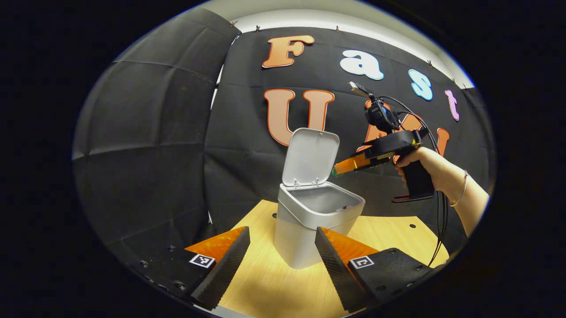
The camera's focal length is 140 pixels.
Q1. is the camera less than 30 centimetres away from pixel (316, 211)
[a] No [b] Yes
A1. a

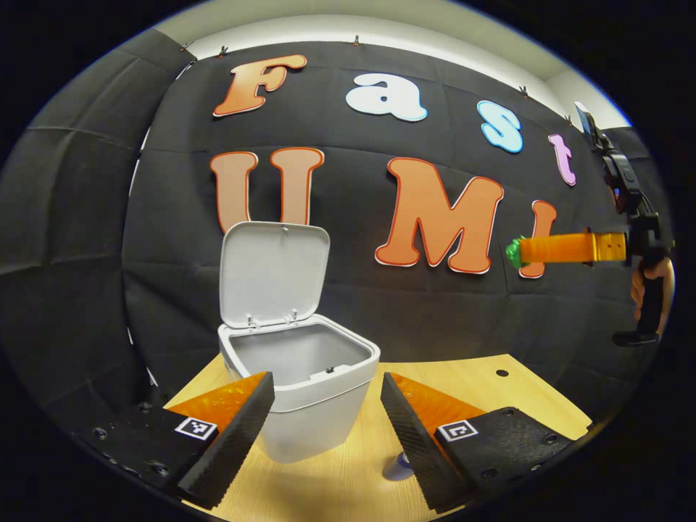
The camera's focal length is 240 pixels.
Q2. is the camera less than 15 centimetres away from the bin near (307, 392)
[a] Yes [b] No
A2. b

